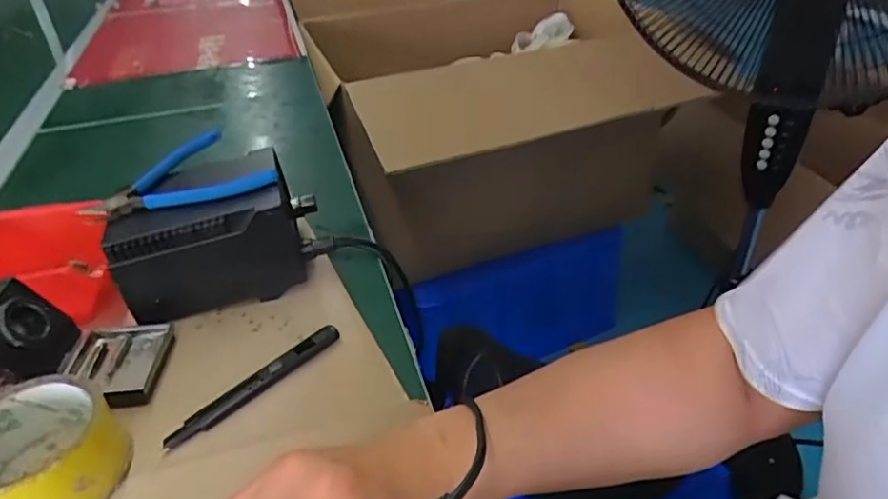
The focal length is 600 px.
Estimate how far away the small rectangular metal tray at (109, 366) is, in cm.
44.2
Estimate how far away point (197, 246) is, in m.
0.48
